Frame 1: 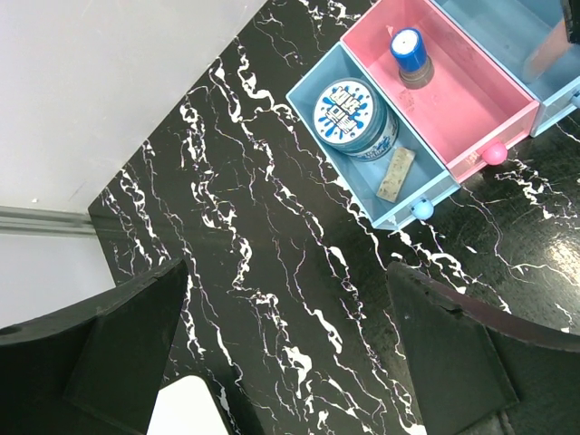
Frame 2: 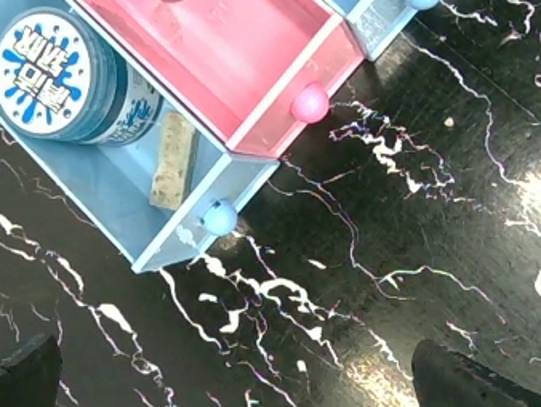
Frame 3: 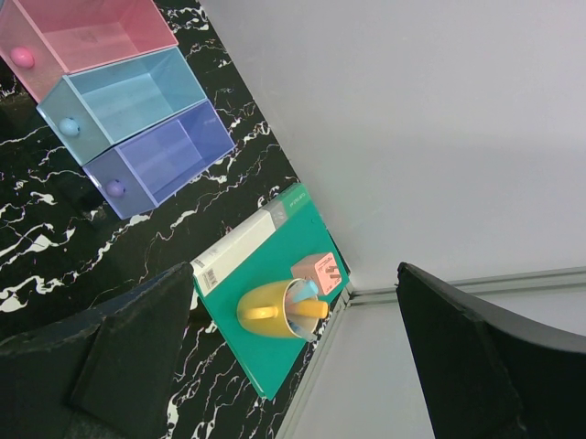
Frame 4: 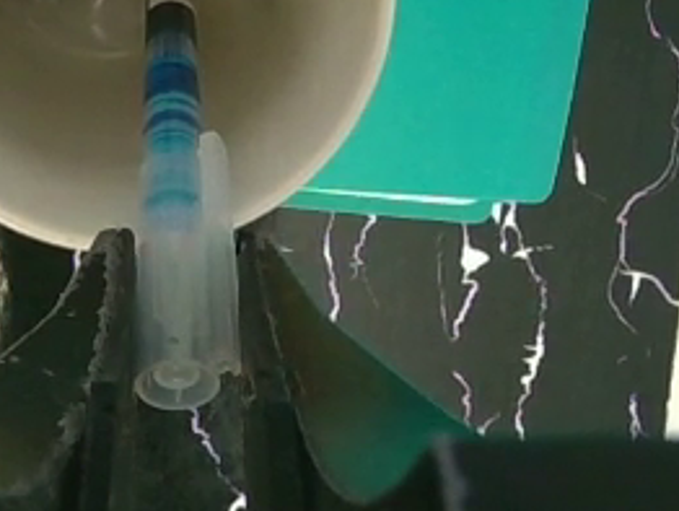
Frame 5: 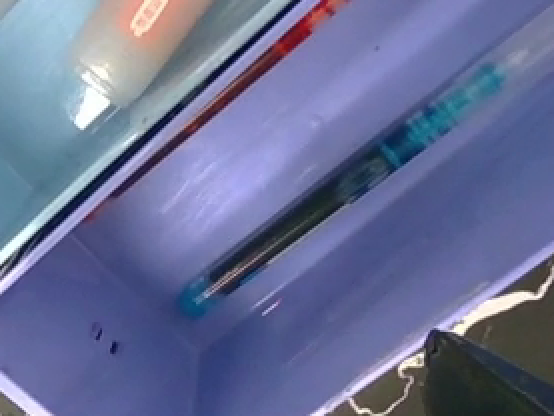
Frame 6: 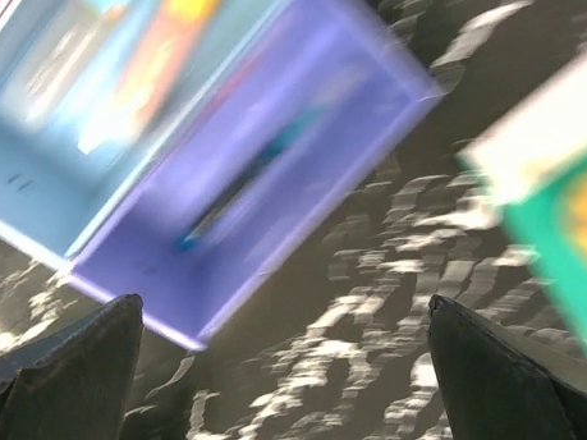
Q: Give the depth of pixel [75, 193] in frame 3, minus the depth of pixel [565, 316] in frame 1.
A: 0.102 m
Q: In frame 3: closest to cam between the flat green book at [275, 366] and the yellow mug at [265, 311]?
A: the yellow mug
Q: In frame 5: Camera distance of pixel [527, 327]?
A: 0.253 m
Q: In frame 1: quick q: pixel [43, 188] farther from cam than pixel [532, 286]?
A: yes
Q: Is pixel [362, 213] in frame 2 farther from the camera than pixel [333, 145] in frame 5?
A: yes
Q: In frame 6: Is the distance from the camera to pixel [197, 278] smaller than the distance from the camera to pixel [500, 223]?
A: yes
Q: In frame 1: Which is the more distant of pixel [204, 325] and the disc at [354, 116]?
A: pixel [204, 325]
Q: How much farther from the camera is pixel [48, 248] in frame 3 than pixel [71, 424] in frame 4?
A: 0.281 m
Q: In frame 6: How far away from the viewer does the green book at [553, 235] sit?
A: 0.352 m
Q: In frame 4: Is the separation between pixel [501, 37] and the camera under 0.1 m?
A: no
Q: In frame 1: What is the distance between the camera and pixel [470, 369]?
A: 0.082 m
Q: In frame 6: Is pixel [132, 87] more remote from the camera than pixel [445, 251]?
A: no
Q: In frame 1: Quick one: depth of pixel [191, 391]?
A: 0.419 m
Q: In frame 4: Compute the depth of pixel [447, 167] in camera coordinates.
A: 0.281 m
